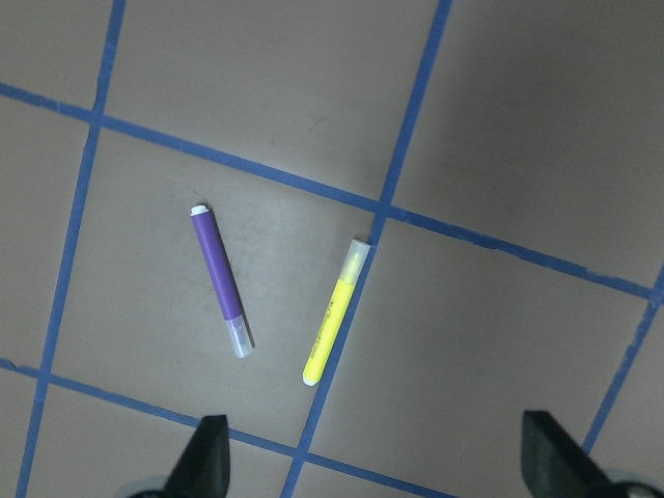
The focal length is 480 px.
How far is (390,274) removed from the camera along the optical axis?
0.405 m

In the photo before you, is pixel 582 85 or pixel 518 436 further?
pixel 518 436

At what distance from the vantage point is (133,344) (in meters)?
0.425

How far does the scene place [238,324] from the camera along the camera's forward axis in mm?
410

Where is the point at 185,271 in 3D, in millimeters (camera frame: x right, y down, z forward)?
(-127, 17, 410)

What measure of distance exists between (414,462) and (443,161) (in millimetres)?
271

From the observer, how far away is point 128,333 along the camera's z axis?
16.64 inches

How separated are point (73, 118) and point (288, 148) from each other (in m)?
0.175

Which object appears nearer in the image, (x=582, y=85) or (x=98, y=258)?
(x=582, y=85)

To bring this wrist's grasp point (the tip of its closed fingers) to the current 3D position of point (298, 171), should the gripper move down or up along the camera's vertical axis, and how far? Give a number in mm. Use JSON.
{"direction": "up", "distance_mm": 122}

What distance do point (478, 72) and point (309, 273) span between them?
0.684ft

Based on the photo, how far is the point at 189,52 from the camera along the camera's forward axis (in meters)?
0.374

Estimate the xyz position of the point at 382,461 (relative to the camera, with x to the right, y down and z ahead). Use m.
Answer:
(0.044, 0.193, 0.441)

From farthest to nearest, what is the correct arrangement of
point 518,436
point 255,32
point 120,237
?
point 518,436 > point 120,237 > point 255,32

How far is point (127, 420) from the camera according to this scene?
1.446 feet

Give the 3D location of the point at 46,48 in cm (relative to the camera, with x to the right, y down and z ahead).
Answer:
(-22.7, -15.9, 37.6)

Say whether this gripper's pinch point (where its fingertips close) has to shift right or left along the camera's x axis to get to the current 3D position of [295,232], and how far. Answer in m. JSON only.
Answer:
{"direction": "left", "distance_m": 0.045}

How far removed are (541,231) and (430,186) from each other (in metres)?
0.099

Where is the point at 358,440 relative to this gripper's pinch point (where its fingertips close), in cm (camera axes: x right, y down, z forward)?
(0.9, 11.5, 27.7)

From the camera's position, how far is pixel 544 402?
1.396 feet

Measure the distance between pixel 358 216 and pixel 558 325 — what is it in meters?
0.195

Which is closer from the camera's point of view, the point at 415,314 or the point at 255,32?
the point at 255,32

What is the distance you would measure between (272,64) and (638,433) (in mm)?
448

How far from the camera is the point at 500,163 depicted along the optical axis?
0.385m

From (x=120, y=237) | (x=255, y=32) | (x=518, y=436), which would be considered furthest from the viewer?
(x=518, y=436)

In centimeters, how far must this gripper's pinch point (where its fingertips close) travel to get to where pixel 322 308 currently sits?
25.4

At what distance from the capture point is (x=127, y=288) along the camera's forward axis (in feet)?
1.359
